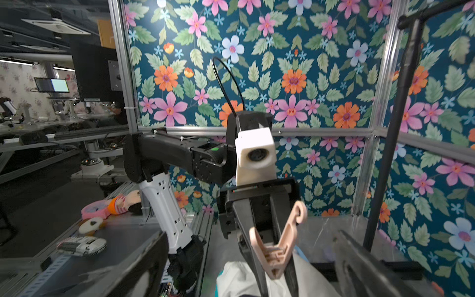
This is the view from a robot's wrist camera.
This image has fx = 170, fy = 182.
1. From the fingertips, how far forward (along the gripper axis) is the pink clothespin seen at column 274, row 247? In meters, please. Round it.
0.02m
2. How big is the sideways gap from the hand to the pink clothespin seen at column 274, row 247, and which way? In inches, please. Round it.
1in to the right
